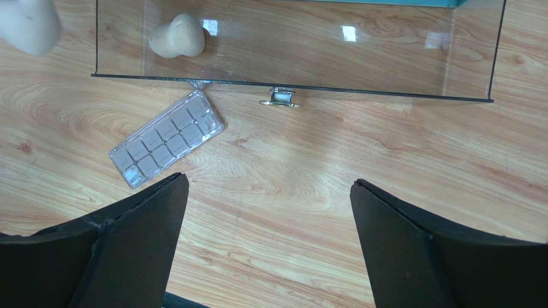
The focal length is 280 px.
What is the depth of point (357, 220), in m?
0.138
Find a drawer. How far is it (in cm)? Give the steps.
Location: (335, 51)
Edges: (95, 53), (496, 53)
Apparent size = 496 - 95 = 401 px
Actual size: about 41.0 cm
Depth = focal length * actual size / apparent size = 280 * 41.0 / 401 = 28.6 cm
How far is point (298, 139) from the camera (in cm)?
30.1
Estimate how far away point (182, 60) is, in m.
0.303
